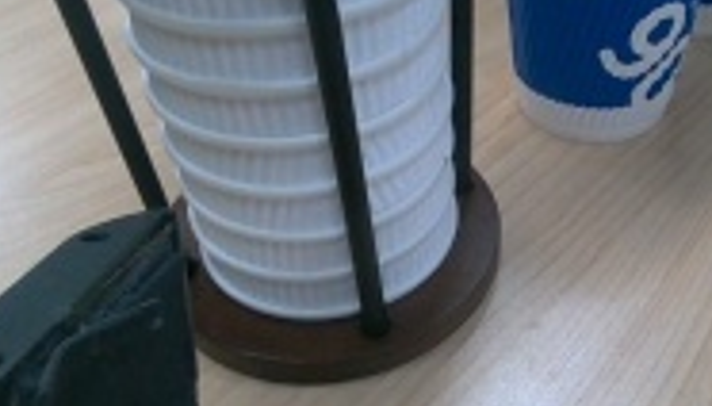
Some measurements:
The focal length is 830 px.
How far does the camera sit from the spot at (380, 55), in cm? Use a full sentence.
In camera coordinates, the spot at (380, 55) has a depth of 18.9 cm.
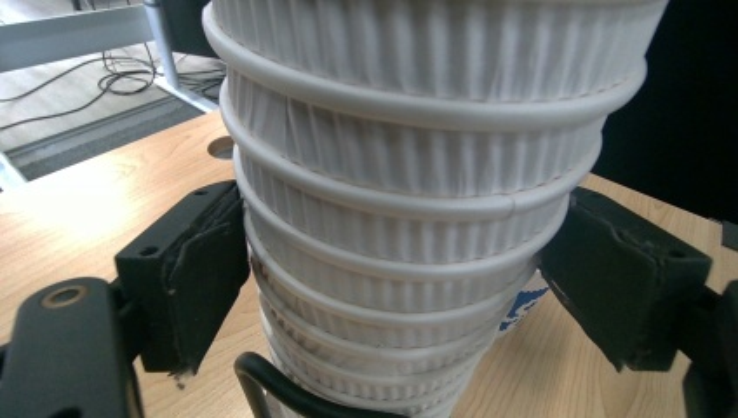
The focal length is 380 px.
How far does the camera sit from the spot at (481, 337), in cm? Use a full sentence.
In camera coordinates, the spot at (481, 337) has a depth of 7.9 cm.
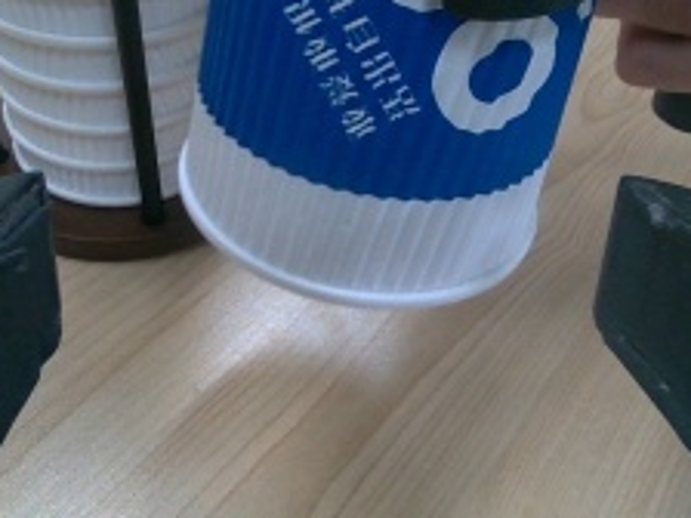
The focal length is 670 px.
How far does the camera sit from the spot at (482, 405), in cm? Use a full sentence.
In camera coordinates, the spot at (482, 405) has a depth of 19.7 cm.
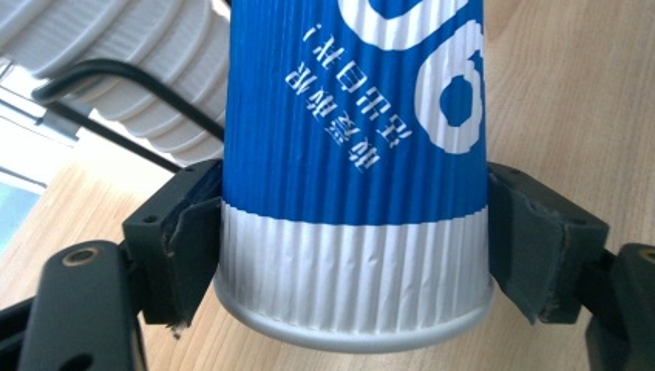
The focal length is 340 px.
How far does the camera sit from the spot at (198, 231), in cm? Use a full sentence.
In camera coordinates, the spot at (198, 231) has a depth of 8.0 cm.
